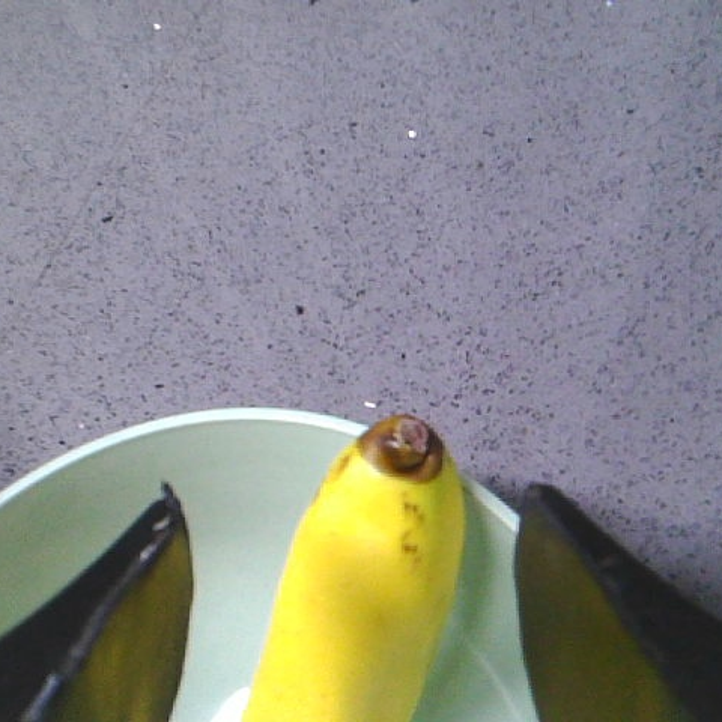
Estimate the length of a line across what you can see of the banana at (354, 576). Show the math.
Actual size ≈ 3.9 cm
Edge pixels: (287, 556), (450, 605)
Size in pixels = √((450 - 287)² + (605 - 556)²) = 170 px
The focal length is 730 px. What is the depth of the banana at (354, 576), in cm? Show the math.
Depth = focal length · actual size / size in pixels = 730 · 3.9 / 170 = 16.7 cm
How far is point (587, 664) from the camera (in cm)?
7.9
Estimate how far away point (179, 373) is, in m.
0.319
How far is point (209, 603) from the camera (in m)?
0.233
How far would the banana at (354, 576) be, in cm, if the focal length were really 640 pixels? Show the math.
Depth = focal length · actual size / size in pixels = 640 · 3.9 / 170 = 14.7 cm
